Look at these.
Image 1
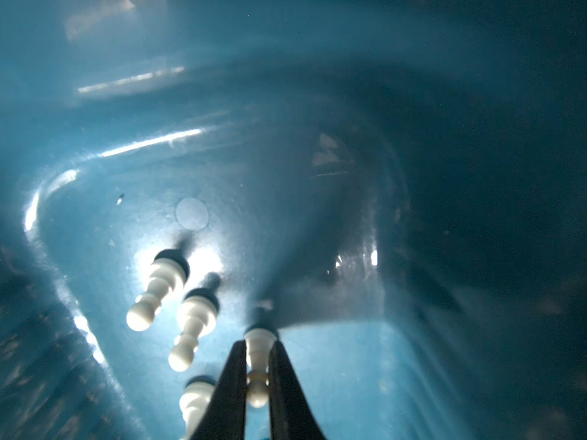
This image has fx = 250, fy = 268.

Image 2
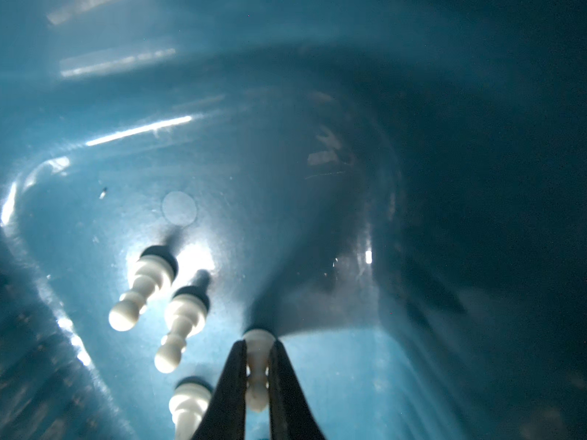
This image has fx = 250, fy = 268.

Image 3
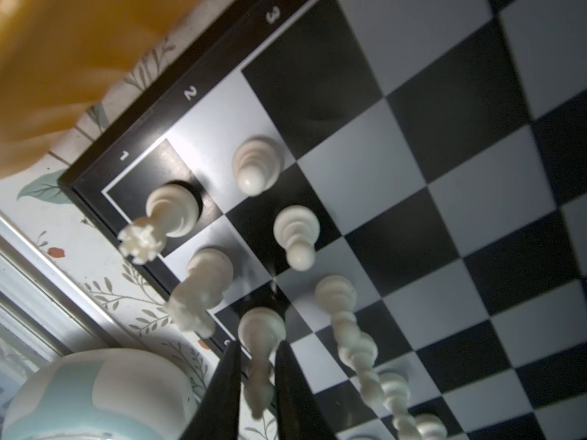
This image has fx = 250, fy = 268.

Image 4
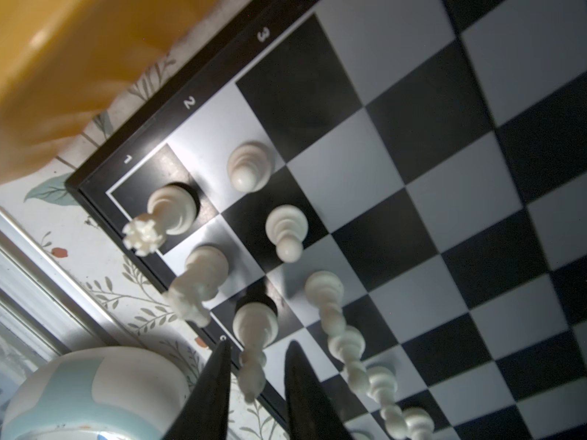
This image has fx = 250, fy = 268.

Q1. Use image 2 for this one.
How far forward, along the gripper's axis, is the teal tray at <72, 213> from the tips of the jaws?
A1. 0.6 in

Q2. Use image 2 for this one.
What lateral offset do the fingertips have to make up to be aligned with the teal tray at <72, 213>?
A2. left by 2.5 in

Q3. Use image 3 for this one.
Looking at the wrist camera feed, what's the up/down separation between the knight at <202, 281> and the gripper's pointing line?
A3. up by 1.2 in

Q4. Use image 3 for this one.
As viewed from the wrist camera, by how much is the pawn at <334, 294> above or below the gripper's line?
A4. up by 0.9 in

